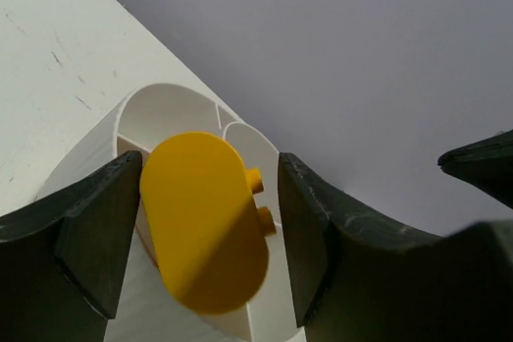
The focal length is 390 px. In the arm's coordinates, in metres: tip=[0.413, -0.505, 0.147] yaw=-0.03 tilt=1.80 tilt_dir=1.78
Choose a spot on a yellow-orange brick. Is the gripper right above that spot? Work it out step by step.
Yellow-orange brick: pixel (205, 220)
Spot straight below the gripper: (41, 294)
Offset right in the picture ≈ 0.008 m
Offset up in the picture ≈ -0.022 m, after correcting for the viewing angle (in raw pixels, the point is above the landing spot)
Picture right, in the arm's axes = (cos(yaw), sin(yaw)) = (cos(-0.03), sin(-0.03)) = (1.000, -0.030)
Picture up, in the arm's axes = (-sin(yaw), cos(yaw)) = (0.030, 1.000)
Move = offset right × picture right + offset up × picture up = 0.008 × (1.000, -0.030) + (-0.022) × (0.030, 1.000) = (0.007, -0.022) m
New position = tip + move = (0.413, -0.505) + (0.007, -0.022) = (0.420, -0.527) m
Distance to move = √(0.007² + (-0.022)²) = 0.023 m
Lined up (within 0.02 m)? 0.023 ≥ 0.02, so no
